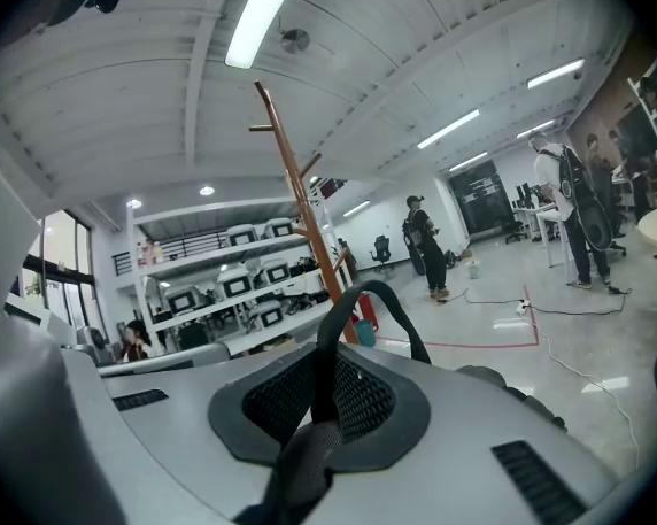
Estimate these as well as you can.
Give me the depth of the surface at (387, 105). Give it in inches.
74.8
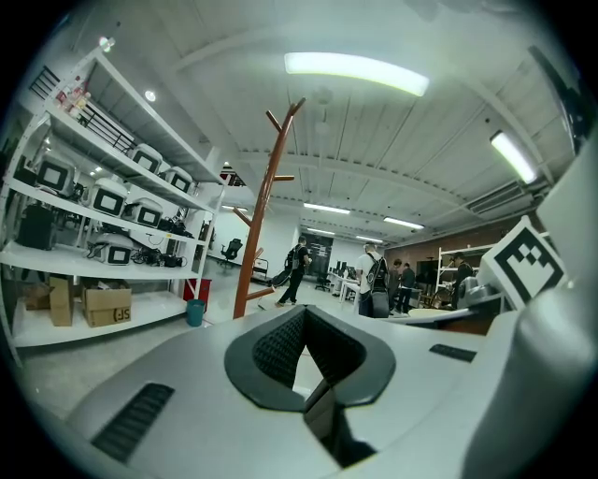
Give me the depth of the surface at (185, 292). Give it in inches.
63.6
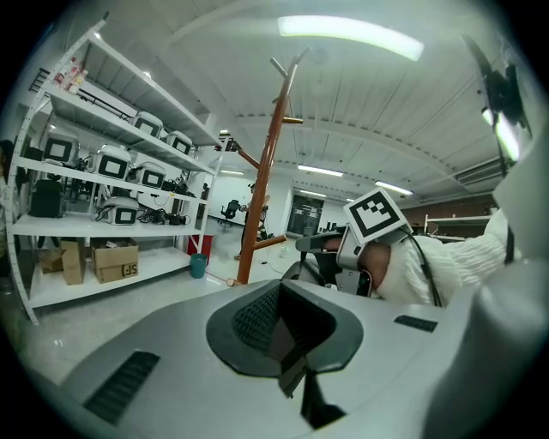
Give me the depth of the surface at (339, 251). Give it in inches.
6.5
